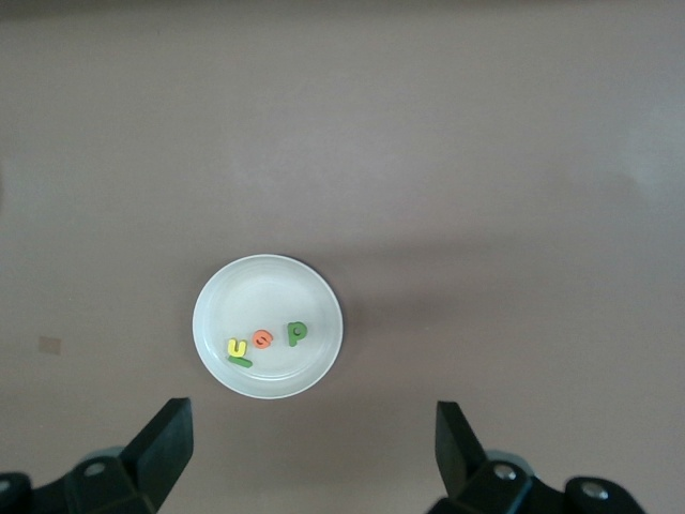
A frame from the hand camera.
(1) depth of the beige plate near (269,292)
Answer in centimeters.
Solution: 56.5 centimeters
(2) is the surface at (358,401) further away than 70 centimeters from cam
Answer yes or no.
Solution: no
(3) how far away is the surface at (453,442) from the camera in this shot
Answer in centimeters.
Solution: 12.3 centimeters
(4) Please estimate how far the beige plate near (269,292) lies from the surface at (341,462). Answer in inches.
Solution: 10.6 inches
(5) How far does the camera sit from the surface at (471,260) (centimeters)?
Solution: 56.7 centimeters
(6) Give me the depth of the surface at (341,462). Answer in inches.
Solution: 23.6 inches
